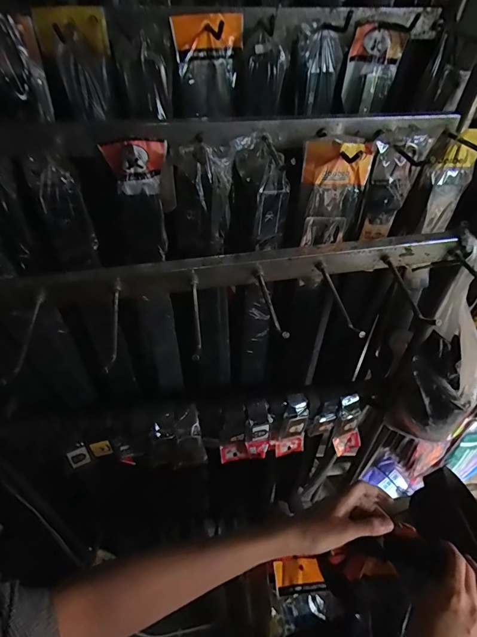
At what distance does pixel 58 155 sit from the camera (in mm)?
339

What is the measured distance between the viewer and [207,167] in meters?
0.351

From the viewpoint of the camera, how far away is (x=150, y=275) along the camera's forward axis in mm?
340

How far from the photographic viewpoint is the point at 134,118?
0.420 meters

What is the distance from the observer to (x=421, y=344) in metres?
0.485

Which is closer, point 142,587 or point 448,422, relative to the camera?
point 142,587

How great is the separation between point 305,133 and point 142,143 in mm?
174

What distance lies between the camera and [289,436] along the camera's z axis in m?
0.586

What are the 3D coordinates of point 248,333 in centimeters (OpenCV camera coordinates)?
(1.5, 2.2, 53.0)

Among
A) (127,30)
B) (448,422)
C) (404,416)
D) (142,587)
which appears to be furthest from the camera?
(404,416)

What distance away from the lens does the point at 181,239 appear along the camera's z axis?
39.7 centimetres

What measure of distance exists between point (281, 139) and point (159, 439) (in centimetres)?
44.4

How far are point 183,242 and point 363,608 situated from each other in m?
0.538

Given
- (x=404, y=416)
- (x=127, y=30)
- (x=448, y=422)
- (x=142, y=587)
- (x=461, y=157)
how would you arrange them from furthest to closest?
(x=404, y=416) > (x=448, y=422) > (x=461, y=157) > (x=127, y=30) > (x=142, y=587)

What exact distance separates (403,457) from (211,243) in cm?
80.0

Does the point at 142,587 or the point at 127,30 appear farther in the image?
the point at 127,30

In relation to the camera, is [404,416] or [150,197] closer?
[150,197]

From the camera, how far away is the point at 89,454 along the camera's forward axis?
0.570 m

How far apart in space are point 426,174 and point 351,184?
117 mm

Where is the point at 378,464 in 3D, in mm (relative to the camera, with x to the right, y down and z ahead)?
(471, 491, 1198)

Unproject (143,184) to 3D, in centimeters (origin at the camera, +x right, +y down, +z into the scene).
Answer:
(-9.8, -13.9, 36.8)

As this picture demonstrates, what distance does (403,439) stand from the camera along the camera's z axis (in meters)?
0.889

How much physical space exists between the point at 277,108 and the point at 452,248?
270 mm
